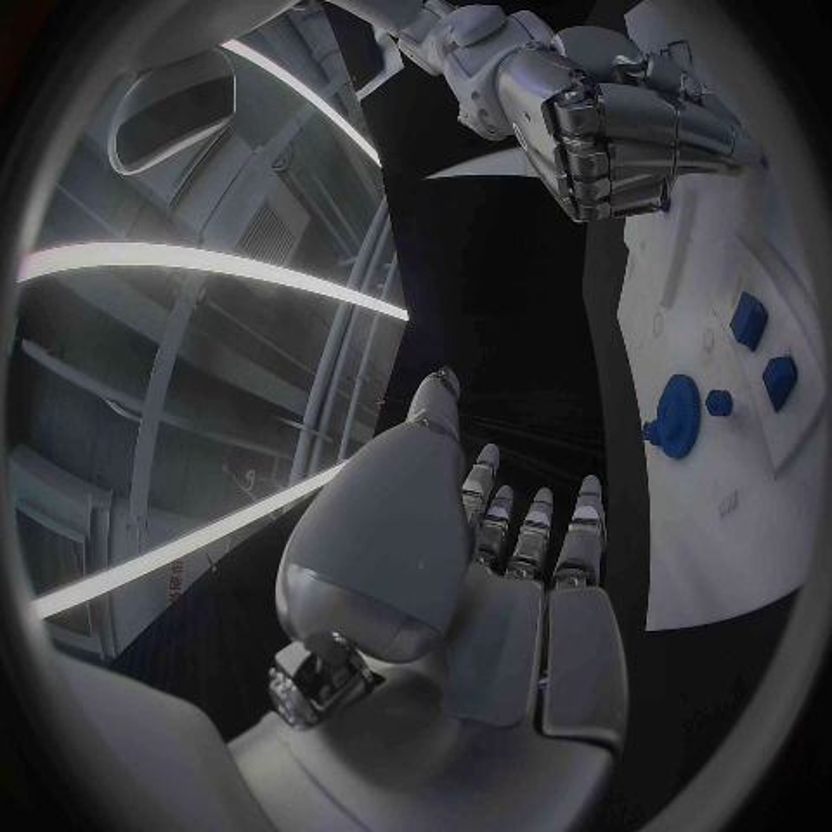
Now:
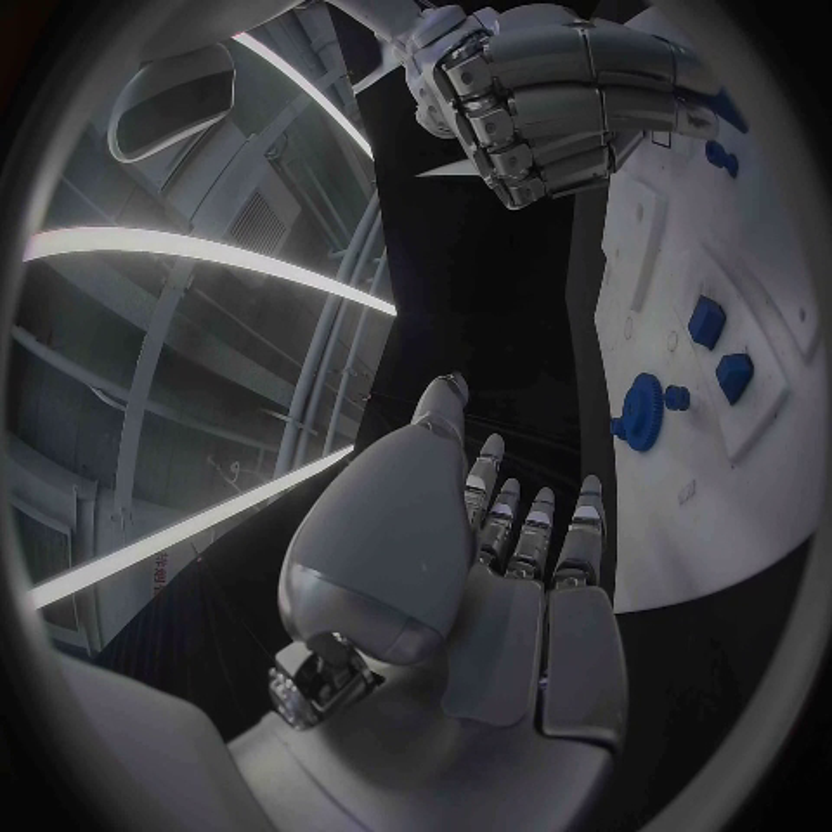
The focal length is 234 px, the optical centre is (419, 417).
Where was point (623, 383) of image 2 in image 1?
[653, 385]
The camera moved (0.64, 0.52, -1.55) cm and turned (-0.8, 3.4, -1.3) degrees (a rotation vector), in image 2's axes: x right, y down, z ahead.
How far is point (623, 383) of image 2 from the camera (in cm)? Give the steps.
In image 1: (653, 385)
Lens distortion: too large to triangulate
Depth by eye ≈ 18.1 cm
